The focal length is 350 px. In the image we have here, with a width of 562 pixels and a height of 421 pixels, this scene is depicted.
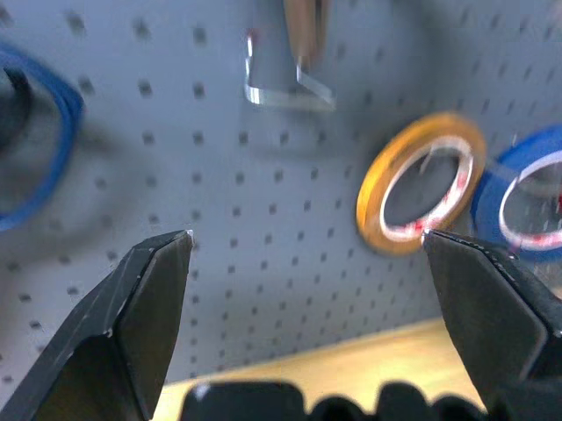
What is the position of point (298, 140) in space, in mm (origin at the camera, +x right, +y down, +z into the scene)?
(10, -41, 200)

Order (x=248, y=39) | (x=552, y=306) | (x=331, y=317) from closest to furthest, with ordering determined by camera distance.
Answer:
(x=552, y=306) < (x=248, y=39) < (x=331, y=317)

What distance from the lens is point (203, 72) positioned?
16.6 cm

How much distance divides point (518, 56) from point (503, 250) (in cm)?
20.1

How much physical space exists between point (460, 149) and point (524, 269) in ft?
0.585

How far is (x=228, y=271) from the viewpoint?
238mm

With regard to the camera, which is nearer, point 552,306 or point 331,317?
point 552,306

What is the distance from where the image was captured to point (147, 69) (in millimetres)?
158

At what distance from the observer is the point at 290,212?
0.742ft

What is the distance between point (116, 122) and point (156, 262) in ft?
0.377

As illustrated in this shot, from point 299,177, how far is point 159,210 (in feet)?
0.277

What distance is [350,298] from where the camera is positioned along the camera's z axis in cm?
30.0

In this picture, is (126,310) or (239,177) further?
(239,177)

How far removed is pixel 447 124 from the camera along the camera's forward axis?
0.217 metres

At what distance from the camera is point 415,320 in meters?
0.364

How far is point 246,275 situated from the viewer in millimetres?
246

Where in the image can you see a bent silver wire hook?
(279, 99)

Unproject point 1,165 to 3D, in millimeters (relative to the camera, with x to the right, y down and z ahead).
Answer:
(-127, -21, 155)
